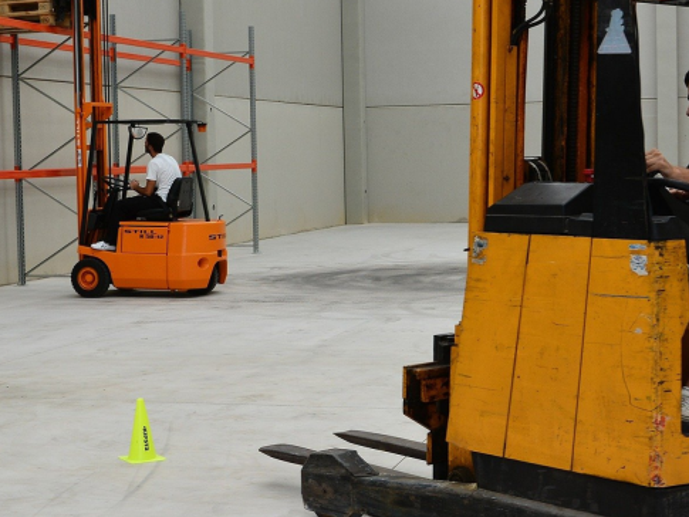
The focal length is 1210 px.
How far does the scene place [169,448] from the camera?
639 cm

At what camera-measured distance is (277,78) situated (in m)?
22.7

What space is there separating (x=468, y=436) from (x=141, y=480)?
2004 mm

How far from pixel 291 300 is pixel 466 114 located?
14.0m

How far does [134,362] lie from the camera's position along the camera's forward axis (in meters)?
9.09

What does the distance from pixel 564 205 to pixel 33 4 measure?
1075cm

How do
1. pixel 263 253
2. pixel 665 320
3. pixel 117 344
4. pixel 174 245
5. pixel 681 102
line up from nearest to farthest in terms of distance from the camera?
pixel 665 320
pixel 117 344
pixel 174 245
pixel 263 253
pixel 681 102

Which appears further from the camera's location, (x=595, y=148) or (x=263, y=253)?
(x=263, y=253)

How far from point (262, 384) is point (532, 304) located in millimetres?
4255

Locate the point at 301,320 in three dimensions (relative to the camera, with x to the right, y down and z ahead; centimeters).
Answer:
(-40, 58, 1134)

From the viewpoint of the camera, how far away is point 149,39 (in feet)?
60.1

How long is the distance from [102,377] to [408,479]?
4.20 m

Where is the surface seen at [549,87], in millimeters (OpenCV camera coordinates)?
(812, -679, 4816)

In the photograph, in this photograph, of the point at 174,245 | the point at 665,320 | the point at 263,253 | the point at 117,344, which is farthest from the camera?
the point at 263,253

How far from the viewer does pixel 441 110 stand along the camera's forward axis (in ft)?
85.1

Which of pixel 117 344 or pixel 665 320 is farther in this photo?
pixel 117 344

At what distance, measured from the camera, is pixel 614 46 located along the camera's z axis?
155 inches

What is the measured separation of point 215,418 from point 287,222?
1610 cm

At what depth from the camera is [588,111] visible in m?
4.88

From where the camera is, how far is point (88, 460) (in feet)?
20.2

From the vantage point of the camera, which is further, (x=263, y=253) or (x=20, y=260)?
(x=263, y=253)

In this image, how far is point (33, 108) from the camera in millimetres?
15236

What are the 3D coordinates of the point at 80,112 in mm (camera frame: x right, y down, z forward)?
(-2969, -1636, 13611)
